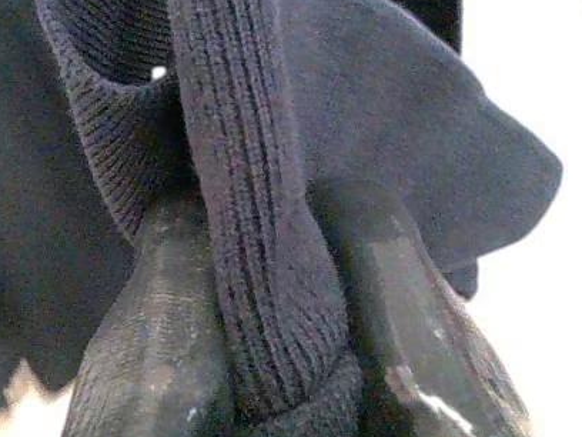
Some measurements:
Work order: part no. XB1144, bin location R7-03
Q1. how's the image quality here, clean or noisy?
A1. Grainy and a bit soft

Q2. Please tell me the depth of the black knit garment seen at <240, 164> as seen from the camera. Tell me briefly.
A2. The black knit garment seen at <240, 164> is at a depth of 6.0 cm.

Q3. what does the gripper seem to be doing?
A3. It seems to be gripping or handling a dark ribbed knit garment.

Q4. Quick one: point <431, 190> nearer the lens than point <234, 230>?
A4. no

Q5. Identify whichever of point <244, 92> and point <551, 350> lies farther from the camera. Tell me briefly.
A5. Comparing point <244, 92> with point <551, 350>, the object at greater depth is point <551, 350>.

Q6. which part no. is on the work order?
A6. XB1144

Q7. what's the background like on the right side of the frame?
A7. It's a plain, bright white, washed-out area with no clear detail.

